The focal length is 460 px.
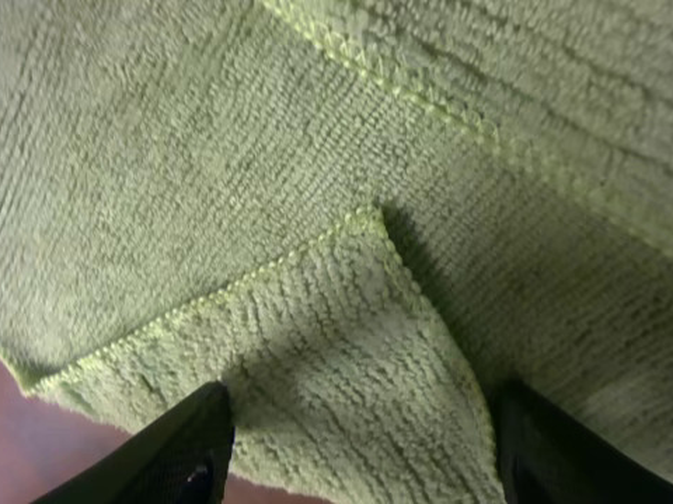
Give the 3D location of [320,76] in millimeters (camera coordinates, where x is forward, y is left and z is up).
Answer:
(80, 3, 31)

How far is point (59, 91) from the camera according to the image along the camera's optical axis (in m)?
0.100

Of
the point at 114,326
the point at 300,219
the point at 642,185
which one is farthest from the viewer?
the point at 114,326

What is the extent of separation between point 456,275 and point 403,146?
26 mm

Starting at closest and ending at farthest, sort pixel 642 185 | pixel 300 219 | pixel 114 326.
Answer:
pixel 642 185, pixel 300 219, pixel 114 326

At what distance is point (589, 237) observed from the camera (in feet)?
0.243

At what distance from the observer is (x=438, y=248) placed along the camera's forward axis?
8.3cm

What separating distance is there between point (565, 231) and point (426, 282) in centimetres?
2.6

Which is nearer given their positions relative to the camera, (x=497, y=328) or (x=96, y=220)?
(x=497, y=328)

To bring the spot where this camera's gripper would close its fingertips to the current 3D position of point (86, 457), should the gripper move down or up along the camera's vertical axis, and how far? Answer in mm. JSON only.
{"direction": "down", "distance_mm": 31}

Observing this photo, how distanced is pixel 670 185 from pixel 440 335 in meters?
0.046

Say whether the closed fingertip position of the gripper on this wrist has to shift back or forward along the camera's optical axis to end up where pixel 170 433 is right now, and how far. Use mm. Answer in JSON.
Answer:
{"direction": "back", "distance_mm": 23}

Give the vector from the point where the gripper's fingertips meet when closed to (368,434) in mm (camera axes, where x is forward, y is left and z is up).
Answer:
(6, -3, -6)

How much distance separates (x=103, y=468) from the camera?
0.203 feet

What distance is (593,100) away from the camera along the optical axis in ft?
0.223

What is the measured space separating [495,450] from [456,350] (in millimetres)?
25

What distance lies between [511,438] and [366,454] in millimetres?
33

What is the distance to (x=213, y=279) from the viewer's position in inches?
4.04

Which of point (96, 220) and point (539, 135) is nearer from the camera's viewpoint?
point (539, 135)

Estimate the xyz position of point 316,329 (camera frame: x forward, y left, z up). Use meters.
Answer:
(0.095, 0.004, -0.016)

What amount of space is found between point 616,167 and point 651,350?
3.4 cm

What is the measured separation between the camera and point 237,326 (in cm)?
10.1

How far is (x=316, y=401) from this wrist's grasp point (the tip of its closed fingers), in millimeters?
11

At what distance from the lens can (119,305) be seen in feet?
0.381

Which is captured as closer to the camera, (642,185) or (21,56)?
(642,185)

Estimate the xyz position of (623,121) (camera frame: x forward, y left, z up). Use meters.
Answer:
(0.068, -0.044, 0.020)

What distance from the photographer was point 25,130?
10.7 centimetres
